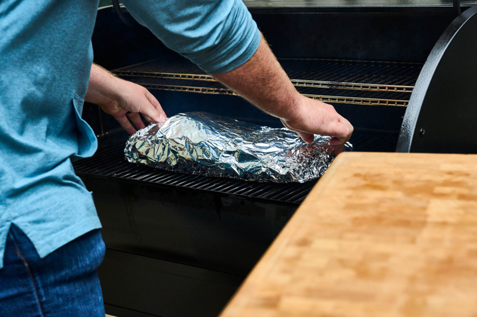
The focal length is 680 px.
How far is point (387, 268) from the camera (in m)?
0.639
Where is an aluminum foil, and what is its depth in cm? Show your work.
Position in the image: (229, 148)
Edge pixels: (128, 141), (351, 148)
Apparent size = sqrt((351 - 128)**2 + (148 - 141)**2) = 223 px
Real size ~ 41.0 cm
Distance from the camera = focal length * real size / apparent size = 680 * 41.0 / 223 = 125.0 cm
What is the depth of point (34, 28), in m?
0.806
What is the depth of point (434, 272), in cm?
63.5
